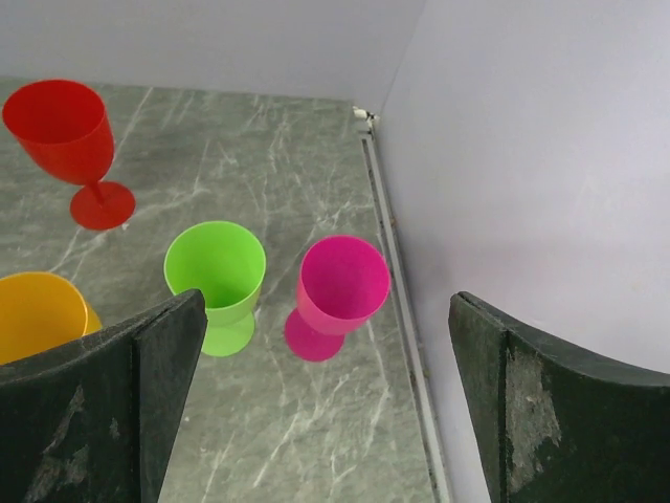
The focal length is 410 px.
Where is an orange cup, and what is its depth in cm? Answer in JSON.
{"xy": [45, 313], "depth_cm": 35.2}
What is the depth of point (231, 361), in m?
0.472
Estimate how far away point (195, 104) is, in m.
0.640
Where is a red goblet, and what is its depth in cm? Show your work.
Pixel: (57, 119)
Edge pixels: (32, 83), (130, 216)
Apparent span = √((130 - 32)² + (216 - 83)²) = 165 px
True span ≈ 18.1 cm
Distance from the camera = focal length · true span / apparent span = 410 · 18.1 / 165 = 45.0 cm
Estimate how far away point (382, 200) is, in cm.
64.5
